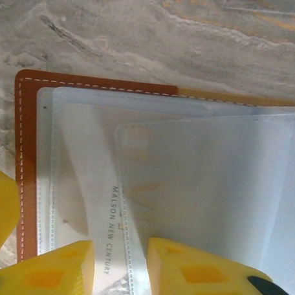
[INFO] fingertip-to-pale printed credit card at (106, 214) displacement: left 0.6 cm, up 0.8 cm and forward 1.1 cm
